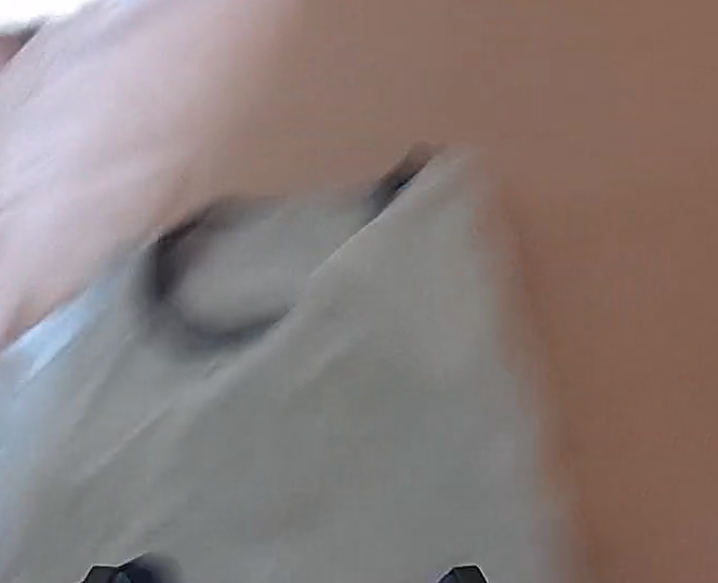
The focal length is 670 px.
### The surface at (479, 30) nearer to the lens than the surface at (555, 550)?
No

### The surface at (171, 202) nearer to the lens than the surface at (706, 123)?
No

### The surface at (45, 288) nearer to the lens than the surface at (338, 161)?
No

